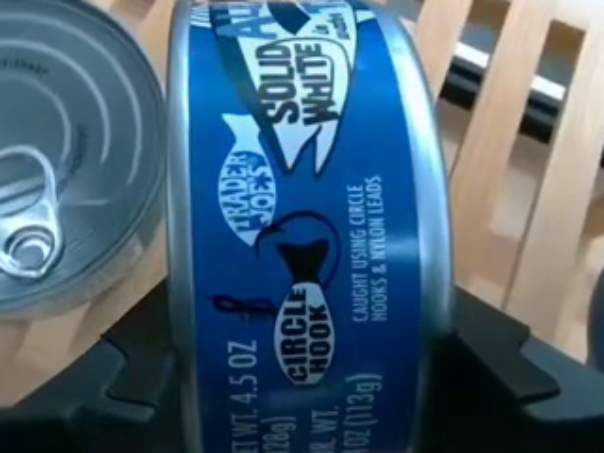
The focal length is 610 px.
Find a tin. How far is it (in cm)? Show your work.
Location: (308, 257)
Opposite edges: (171, 249), (448, 239)
Apparent size = √((448 − 171)² + (249 − 239)²) = 277 px
Real size ≈ 3.4 cm
Distance = focal length × real size ÷ apparent size = 610 × 3.4 ÷ 277 = 7.5 cm
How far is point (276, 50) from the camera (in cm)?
8.3
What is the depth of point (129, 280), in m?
0.170
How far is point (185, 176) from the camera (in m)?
0.075
